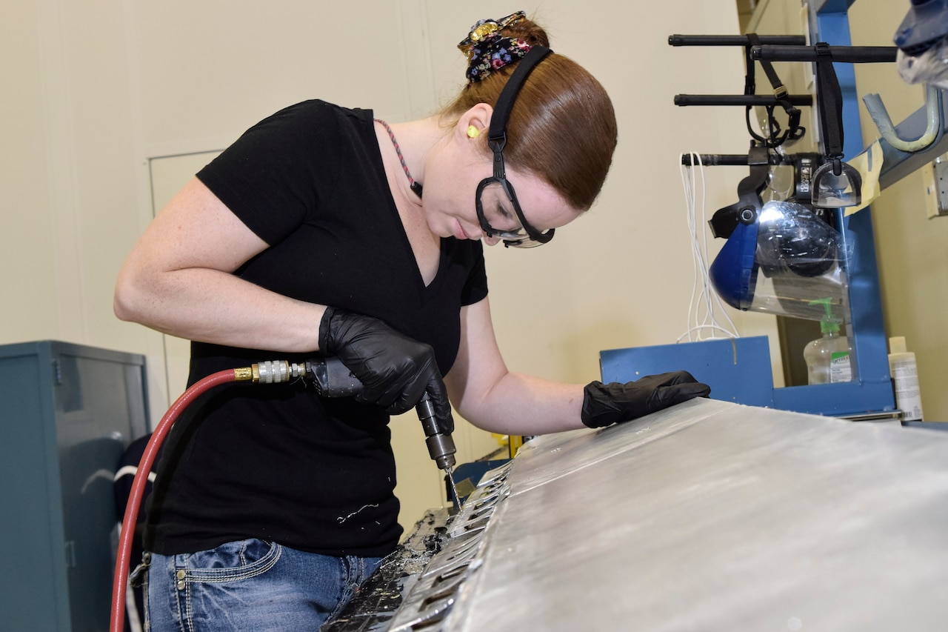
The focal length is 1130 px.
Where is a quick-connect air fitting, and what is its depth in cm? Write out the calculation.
Position in the image: (271, 372)
Edge pixels: (237, 374), (305, 369)
Size in the image = √((305 − 237)² + (374 − 369)²) = 68 px
Actual size ≈ 8.3 cm
Depth = focal length × actual size / size in the image = 1130 × 8.3 / 68 = 137.9 cm
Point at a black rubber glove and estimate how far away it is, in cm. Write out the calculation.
Position in the image: (638, 397)
Edge pixels: (583, 409), (706, 384)
Size in the image = √((706 − 583)² + (409 − 384)²) = 126 px
Actual size ≈ 17.7 cm
Depth = focal length × actual size / size in the image = 1130 × 17.7 / 126 = 158.7 cm
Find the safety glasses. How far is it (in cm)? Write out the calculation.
Position in the image: (498, 186)
Edge pixels: (503, 243), (532, 47)
Size in the image = √((532 − 503)² + (243 − 47)²) = 198 px
Actual size ≈ 24.7 cm
Depth = focal length × actual size / size in the image = 1130 × 24.7 / 198 = 141.0 cm
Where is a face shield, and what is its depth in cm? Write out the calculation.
Position in the image: (782, 264)
Edge pixels: (718, 253), (845, 273)
Size in the image = √((845 − 718)² + (273 − 253)²) = 129 px
Actual size ≈ 21.5 cm
Depth = focal length × actual size / size in the image = 1130 × 21.5 / 129 = 188.3 cm
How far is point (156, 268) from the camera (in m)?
1.33
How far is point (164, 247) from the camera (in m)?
1.32
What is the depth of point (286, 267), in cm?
143.0
